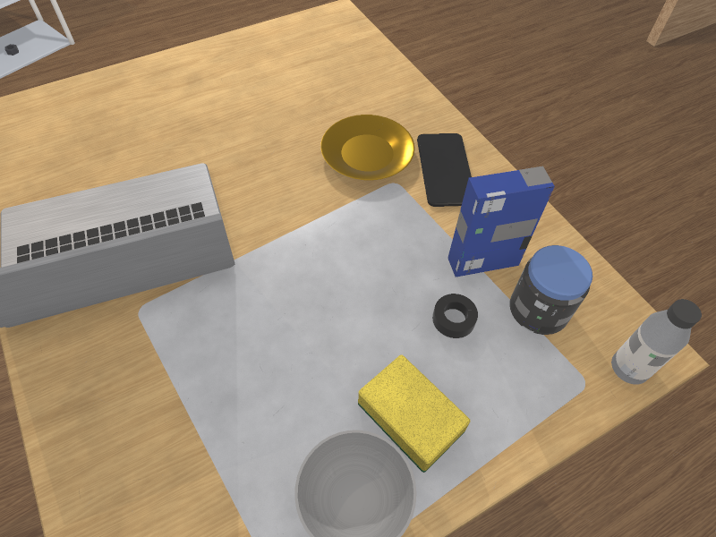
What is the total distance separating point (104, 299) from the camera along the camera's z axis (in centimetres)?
74.7

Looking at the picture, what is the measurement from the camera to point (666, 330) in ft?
2.016

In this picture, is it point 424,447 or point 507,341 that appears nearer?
point 424,447

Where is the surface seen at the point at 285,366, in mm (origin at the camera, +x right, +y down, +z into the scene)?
(-93, 125, 708)

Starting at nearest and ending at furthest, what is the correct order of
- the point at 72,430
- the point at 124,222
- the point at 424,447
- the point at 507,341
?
the point at 424,447 < the point at 72,430 < the point at 507,341 < the point at 124,222

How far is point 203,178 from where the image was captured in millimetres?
874

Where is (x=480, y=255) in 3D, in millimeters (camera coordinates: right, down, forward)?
(167, -18, 757)

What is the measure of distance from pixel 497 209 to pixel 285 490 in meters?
0.412

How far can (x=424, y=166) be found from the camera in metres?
0.904

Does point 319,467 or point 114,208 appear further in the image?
point 114,208

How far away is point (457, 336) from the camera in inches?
28.84

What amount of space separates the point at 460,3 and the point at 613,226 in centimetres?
126.1

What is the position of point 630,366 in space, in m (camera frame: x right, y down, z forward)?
(0.335, 0.120, 0.681)

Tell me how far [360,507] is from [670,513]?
3.147 feet

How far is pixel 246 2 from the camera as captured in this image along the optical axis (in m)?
2.336

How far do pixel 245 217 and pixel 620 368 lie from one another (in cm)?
56.1

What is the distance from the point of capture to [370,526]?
59.9cm

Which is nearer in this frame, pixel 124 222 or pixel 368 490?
pixel 368 490

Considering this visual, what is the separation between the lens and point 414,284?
78.3 centimetres

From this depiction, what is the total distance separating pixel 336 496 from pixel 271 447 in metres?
0.095

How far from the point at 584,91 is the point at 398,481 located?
6.106 ft

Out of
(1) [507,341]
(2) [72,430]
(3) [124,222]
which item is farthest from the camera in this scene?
(3) [124,222]

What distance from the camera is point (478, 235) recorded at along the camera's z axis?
2.351 feet
